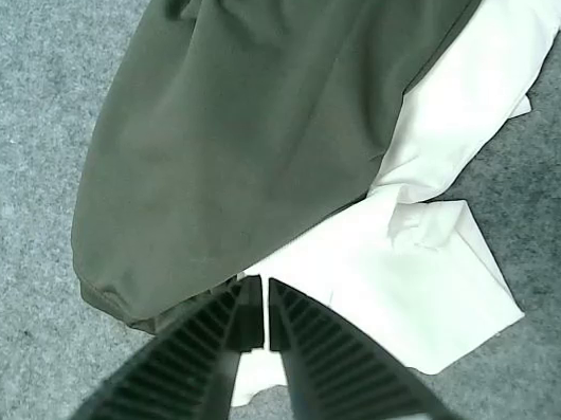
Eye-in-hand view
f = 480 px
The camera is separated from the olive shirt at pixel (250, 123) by 23.6 cm.
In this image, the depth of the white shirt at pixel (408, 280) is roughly 24.9 cm.
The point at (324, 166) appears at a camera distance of 23.6 cm.
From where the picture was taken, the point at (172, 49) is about 25.6 cm away.
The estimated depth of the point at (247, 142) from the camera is 23.6 cm.
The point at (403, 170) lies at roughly 24.6 cm from the camera.
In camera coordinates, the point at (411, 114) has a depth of 25.3 cm.
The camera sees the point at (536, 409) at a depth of 25.1 cm.
